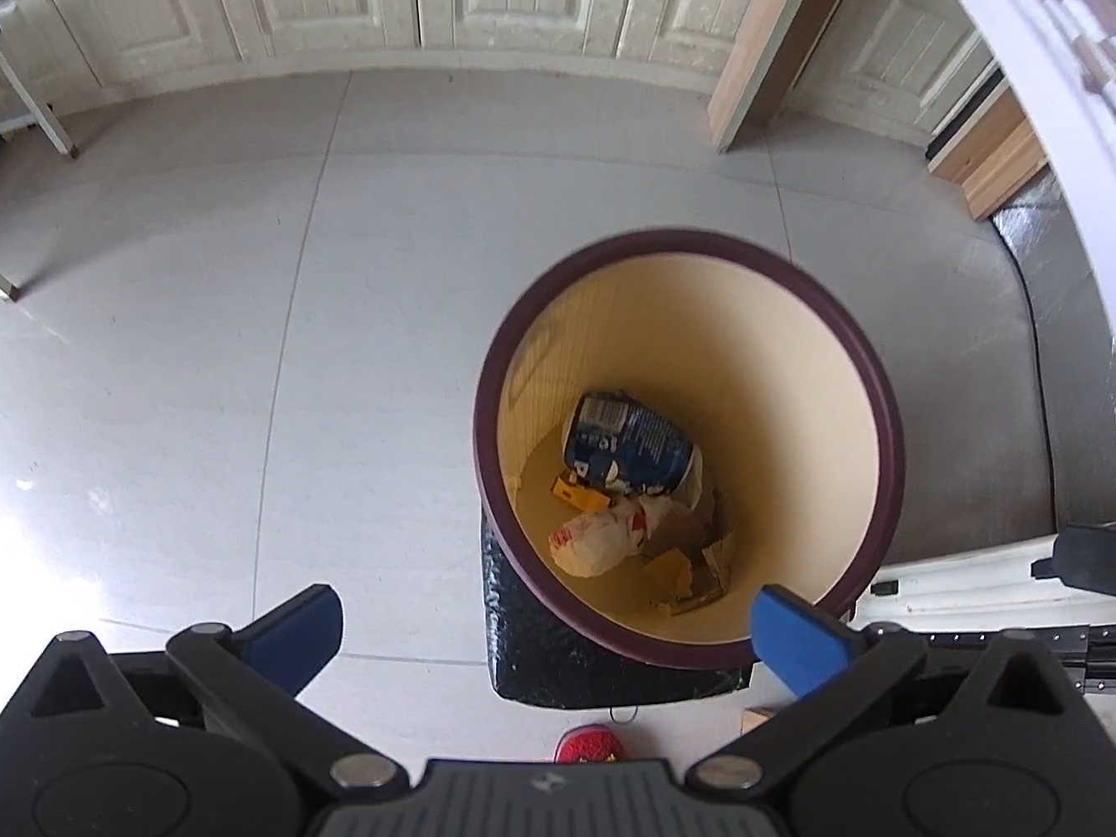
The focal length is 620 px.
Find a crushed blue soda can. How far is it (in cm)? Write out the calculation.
Location: (619, 445)
Opposite edges: (571, 416), (680, 485)
Size in the image = sqrt((680 - 571)^2 + (485 - 416)^2) = 129 px
Real size ≈ 10.6 cm
Depth = focal length * real size / size in the image = 620 * 10.6 / 129 = 50.9 cm
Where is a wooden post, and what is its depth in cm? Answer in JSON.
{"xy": [766, 7], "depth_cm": 71.5}
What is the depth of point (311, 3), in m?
0.784
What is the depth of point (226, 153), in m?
0.901
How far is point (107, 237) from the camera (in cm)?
84.5
